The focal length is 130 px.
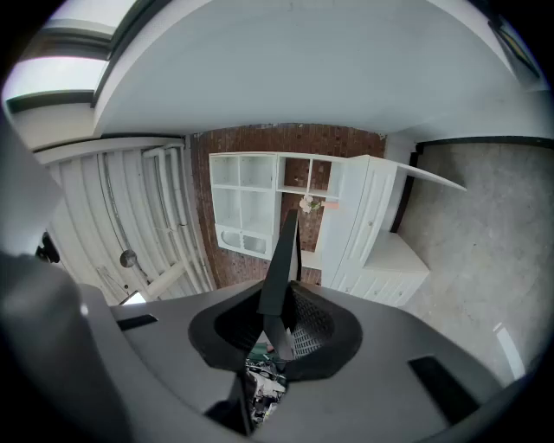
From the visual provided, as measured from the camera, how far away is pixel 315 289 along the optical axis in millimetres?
86

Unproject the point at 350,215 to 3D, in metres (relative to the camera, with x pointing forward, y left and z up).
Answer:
(0.681, -0.402, 0.020)

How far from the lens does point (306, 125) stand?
104.1 centimetres

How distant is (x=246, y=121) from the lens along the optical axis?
1.064 metres

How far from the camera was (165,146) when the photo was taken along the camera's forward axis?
1.151 m

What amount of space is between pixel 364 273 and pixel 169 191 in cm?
206.4

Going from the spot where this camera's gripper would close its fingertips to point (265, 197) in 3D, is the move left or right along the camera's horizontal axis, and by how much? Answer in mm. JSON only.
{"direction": "left", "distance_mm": 127}

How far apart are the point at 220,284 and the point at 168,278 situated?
3.414ft

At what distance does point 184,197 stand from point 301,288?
1987mm

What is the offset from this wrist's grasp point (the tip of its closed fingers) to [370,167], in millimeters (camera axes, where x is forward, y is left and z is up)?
(390, -424, 284)

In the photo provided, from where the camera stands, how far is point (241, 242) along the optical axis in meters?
1.326

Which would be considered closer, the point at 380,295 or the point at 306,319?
the point at 306,319

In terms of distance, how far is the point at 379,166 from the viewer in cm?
48.3

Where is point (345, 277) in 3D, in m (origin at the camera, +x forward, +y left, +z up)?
(0.749, -0.435, -0.378)

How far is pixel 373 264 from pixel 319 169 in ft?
2.988

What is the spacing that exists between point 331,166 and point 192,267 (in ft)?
7.967

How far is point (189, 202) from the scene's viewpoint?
162.1 cm

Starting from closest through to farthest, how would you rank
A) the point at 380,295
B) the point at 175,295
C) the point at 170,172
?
the point at 380,295 → the point at 170,172 → the point at 175,295

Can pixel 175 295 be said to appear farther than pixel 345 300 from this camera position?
Yes

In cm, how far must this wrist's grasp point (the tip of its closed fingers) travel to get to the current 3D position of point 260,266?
188.5

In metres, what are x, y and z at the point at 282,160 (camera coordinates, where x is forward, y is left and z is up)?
(1.034, -0.037, 0.482)

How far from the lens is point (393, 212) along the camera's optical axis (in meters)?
1.044

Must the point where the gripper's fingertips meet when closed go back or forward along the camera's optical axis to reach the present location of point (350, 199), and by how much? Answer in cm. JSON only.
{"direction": "forward", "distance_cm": 59.9}

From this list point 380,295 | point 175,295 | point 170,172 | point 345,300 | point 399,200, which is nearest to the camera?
point 345,300

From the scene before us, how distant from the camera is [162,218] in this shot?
5.108ft

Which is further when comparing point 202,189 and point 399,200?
point 202,189

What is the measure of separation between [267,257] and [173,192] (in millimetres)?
1438
